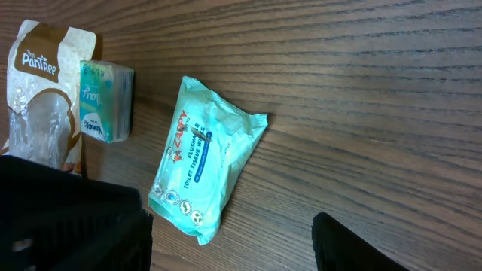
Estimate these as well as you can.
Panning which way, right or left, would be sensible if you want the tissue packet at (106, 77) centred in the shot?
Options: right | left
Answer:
left
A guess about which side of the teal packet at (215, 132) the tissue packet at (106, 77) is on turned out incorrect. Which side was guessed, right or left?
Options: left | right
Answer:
right
